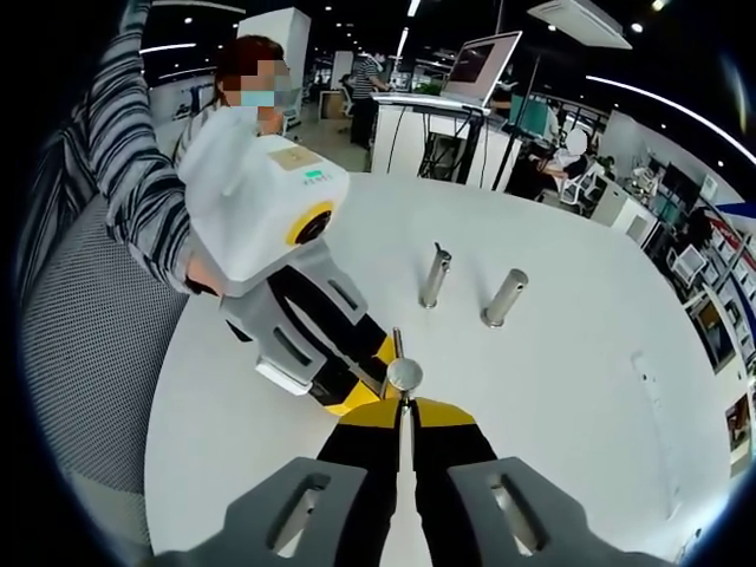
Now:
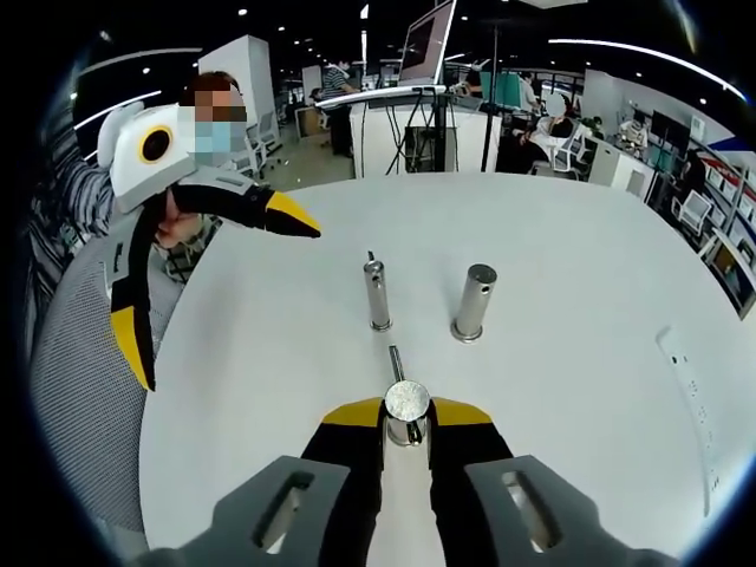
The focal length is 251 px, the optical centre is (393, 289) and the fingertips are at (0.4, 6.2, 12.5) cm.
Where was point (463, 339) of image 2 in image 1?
[490, 325]
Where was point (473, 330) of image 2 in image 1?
[498, 318]
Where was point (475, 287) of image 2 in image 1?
[512, 285]
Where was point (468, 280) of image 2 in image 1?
[507, 279]
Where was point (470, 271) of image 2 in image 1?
[511, 272]
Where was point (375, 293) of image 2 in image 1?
[436, 276]
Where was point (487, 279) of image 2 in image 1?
[521, 280]
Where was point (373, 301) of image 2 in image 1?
[432, 282]
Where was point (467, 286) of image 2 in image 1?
[505, 283]
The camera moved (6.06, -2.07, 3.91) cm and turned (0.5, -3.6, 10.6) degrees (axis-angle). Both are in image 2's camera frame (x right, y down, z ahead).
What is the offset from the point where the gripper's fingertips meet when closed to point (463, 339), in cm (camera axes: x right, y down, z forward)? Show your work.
Match in image 1: (490, 325)
Lens distortion: too large to triangulate
Depth ≈ 19.1 cm
Right of the camera ≈ 5.6 cm
Down from the camera ≈ 4.0 cm
From the fingertips = (right, down, depth) − fingertips = (5.6, 4.0, 19.1) − (0.4, 6.2, 12.5) = (5.2, -2.2, 6.6) cm
Between the fingers? no
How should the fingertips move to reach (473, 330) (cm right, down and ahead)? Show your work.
Match in image 1: (498, 318)
Lens distortion: too large to triangulate
Depth ≈ 18.4 cm
Right of the camera ≈ 6.1 cm
Down from the camera ≈ 3.1 cm
From the fingertips = (right, down, depth) − fingertips = (6.1, 3.1, 18.4) − (0.4, 6.2, 12.5) = (5.7, -3.1, 5.9) cm
Between the fingers? no
